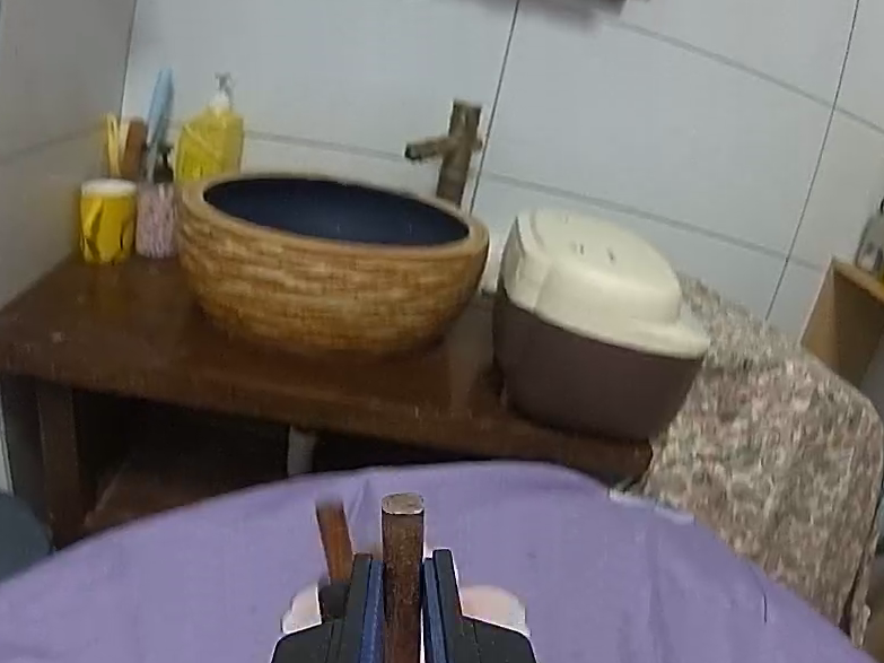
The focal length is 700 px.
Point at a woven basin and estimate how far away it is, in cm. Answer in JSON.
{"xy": [331, 262], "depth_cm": 67.2}
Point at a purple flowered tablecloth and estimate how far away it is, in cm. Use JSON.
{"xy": [131, 631], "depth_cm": 38.0}
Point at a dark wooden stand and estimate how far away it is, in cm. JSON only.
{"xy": [218, 349], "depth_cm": 75.0}
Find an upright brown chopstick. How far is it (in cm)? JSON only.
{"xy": [403, 514], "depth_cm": 12.0}
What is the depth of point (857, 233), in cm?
107.5
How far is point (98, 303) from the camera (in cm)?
79.6
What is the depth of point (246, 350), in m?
0.756
